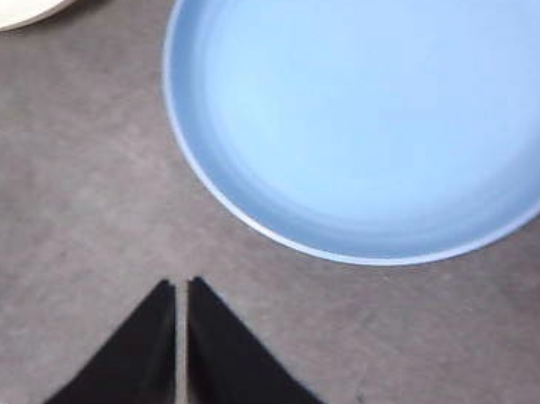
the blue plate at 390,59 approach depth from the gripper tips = 21 cm
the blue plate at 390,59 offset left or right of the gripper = Right 10 cm
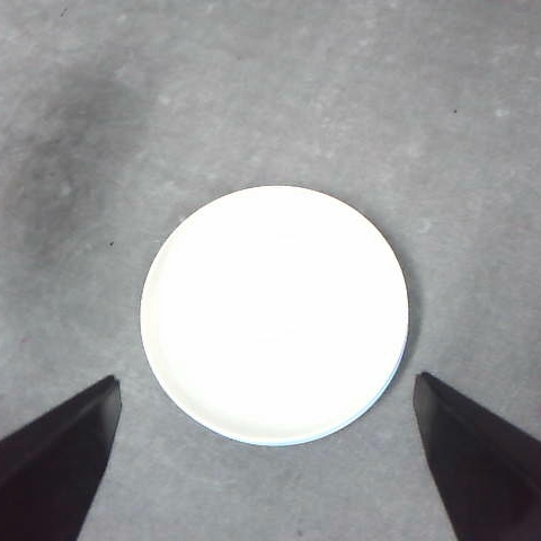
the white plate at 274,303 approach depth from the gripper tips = 27 cm
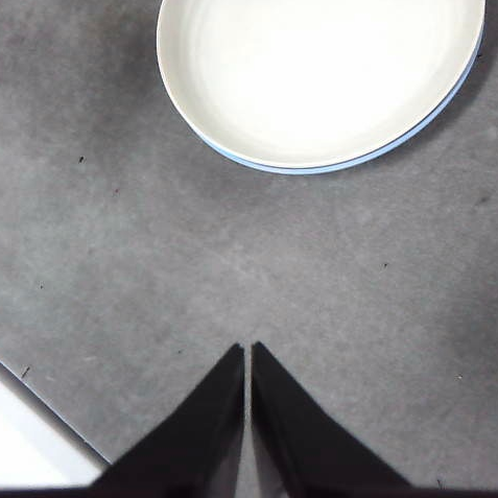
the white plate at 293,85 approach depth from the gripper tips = 23 cm
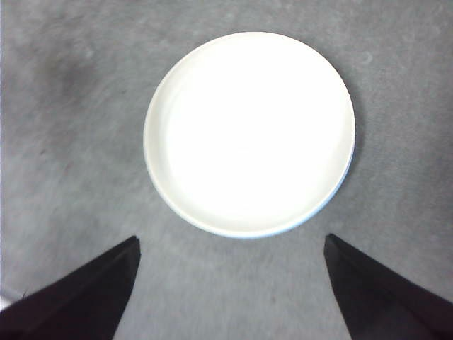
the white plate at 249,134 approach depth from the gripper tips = 22 cm
